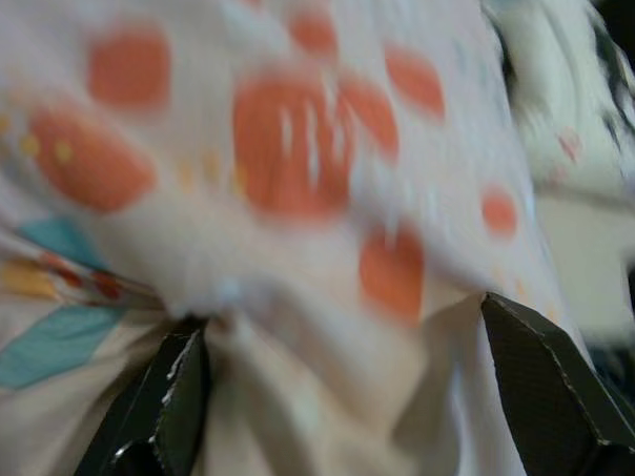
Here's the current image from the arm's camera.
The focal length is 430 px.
Q1. How much distance separates the camera from the point at (x=122, y=324)? Tell me briefly.
A1. 91mm, roughly.

Q2. How much distance separates the camera from the point at (x=303, y=436)? Tell me briefly.
A2. 87mm, roughly.

Q3. How much distance separates the camera from the point at (x=196, y=58)? Tell me briefly.
A3. 99mm, roughly.

Q4. How much distance separates the camera from the point at (x=438, y=79)? Tell me briefly.
A4. 145mm, roughly.

Q5. How much distance separates the camera from the point at (x=415, y=425)? Tell me briefly.
A5. 101mm, roughly.

Q6. How much distance separates the camera from the point at (x=205, y=321)? Tell me briefly.
A6. 91mm, roughly.

Q7. What's the range from the camera to the point at (x=26, y=249)? Tell me briefly.
A7. Estimated at 84mm.

Q8. how far the point at (x=196, y=58) from the point at (x=205, y=321)
Tell me briefly.
A8. Approximately 59mm.

